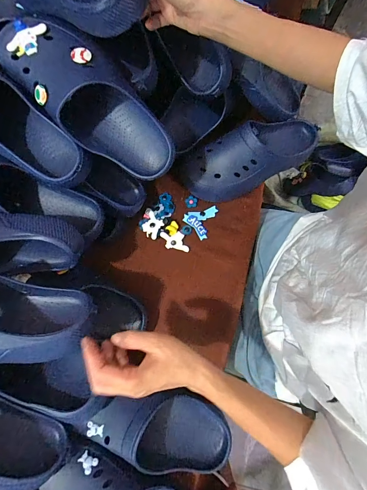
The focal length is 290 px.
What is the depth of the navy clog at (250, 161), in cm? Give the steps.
Edges: (189, 191), (314, 125)
Actual size ≈ 27.8 cm
Apparent size = √((314 - 189)² + (191 - 125)²) = 141 px
Depth = focal length × actual size / apparent size = 290 × 27.8 / 141 = 57.2 cm
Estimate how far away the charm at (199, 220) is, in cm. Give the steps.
Edges: (191, 228), (215, 206)
Actual size ≈ 6.8 cm
Apparent size = √((215 - 191)² + (228 - 206)²) = 33 px
Depth = focal length × actual size / apparent size = 290 × 6.8 / 33 = 59.8 cm
